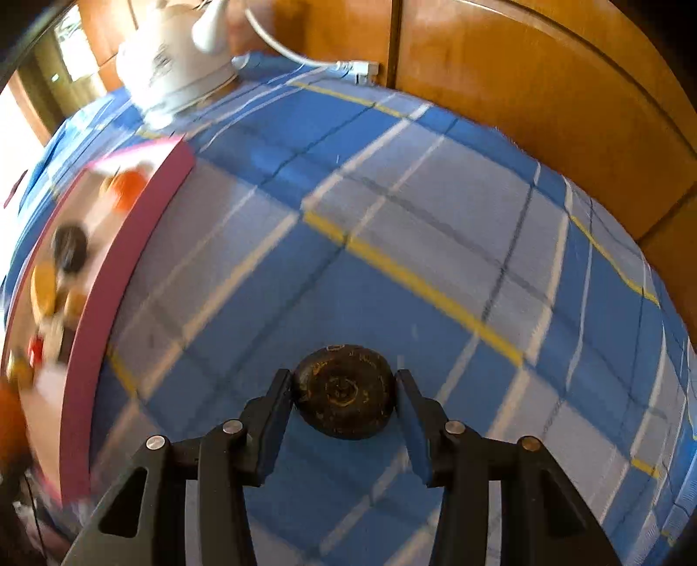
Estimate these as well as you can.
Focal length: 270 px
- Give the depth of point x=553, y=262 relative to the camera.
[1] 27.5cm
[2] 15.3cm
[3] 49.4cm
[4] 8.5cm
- [2] 15.3cm
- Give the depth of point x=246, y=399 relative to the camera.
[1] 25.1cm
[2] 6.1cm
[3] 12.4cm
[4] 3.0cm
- [3] 12.4cm
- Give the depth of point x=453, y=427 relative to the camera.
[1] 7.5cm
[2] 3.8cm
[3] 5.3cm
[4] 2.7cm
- [1] 7.5cm
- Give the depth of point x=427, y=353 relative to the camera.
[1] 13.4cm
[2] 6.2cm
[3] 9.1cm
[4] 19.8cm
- [1] 13.4cm
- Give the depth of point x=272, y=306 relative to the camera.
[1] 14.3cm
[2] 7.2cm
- [1] 14.3cm
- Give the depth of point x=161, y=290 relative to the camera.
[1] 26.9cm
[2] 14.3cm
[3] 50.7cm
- [2] 14.3cm
